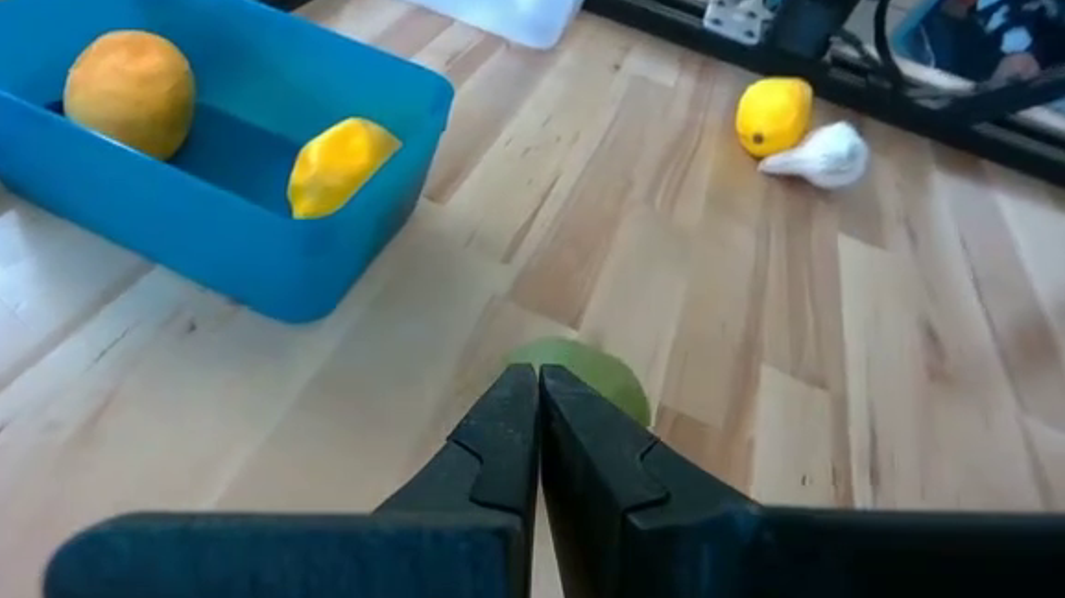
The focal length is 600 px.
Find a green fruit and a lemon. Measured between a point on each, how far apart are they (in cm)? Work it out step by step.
Green fruit: at (597, 366), depth ≈ 21.8 cm
Lemon: at (772, 119), depth ≈ 40.5 cm
Difference across the image ≈ 21.1 cm
Depth difference = 40.5 − 21.8 = 18.7 cm
Total distance = √(difference across the image² + depth difference²) = √(21.1² + 18.7²) = 28.2 cm
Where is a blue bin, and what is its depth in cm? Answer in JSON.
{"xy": [194, 209], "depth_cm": 21.2}
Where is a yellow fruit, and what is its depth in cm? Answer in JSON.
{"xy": [128, 83], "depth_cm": 26.4}
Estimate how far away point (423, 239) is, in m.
0.302
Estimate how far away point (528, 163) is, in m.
0.365
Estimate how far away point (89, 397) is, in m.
0.212
